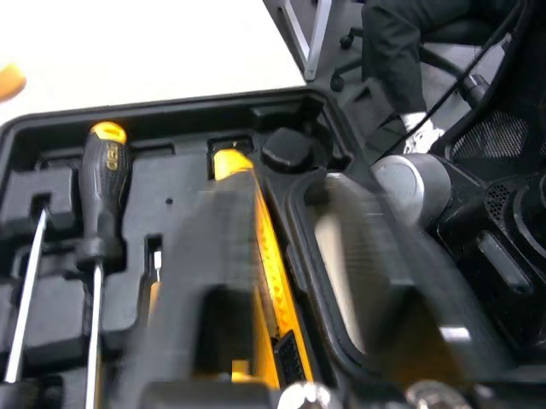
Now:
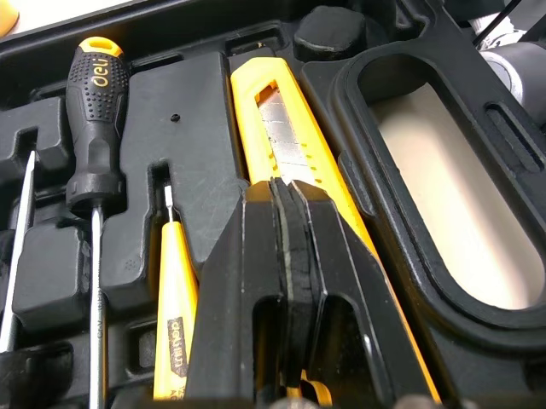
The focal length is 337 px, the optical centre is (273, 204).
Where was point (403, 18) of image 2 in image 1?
[338, 151]
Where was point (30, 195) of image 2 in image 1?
[39, 250]
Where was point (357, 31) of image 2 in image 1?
[306, 153]
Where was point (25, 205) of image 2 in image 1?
[35, 258]
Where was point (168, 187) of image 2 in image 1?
[158, 253]
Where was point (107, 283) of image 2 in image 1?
[106, 328]
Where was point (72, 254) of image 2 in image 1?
[77, 303]
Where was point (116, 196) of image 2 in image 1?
[116, 258]
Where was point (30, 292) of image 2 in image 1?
[38, 332]
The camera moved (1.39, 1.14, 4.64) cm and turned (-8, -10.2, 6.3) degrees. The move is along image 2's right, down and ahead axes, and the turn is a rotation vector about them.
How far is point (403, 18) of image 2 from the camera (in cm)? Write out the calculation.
Match in image 1: (338, 151)
Lens distortion: small
With the camera's turn undone = (338, 151) rotated by (8, 10.2, -6.3) degrees = (397, 86)
Disparity in y = 86 - 18 = 68 px
Pixels from centre = 86 - 204 = -118 px
Depth = (focal length * move down - pixels from centre * move ahead) / disparity = (337 * 1.14 - (-118) * 4.64) / 68 = (384.18 - (-547.52)) / 68 = 931.7 / 68 = 13.7 cm
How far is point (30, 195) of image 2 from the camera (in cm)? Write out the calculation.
Match in image 1: (39, 250)
Lens distortion: small
With the camera's turn undone = (39, 250) rotated by (8, 10.2, -6.3) degrees = (124, 220)
Disparity in x = 124 - 30 = 94 px
Pixels from centre = 124 - 273 = -149 px
Depth = (focal length * move right - pixels from centre * move ahead) / disparity = (337 * 1.39 - (-149) * 4.64) / 94 = (468.43 - (-691.36)) / 94 = 1159.79 / 94 = 12.3 cm
